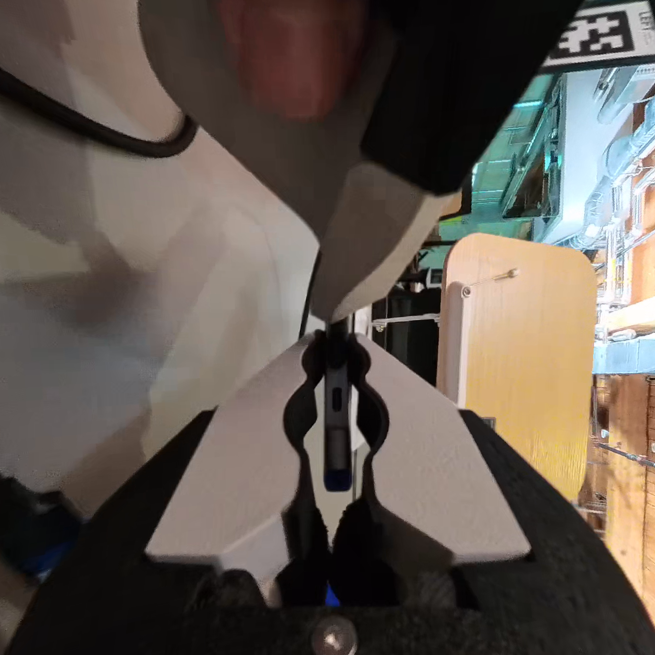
Is the separation between pixel (305,139) and the camera under 4 cm? no
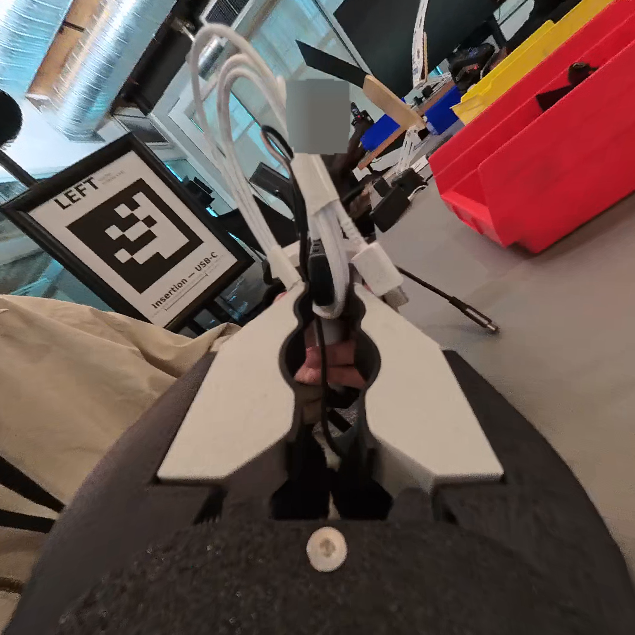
Is the separation between pixel (173,21) and the camera under 200 cm? no
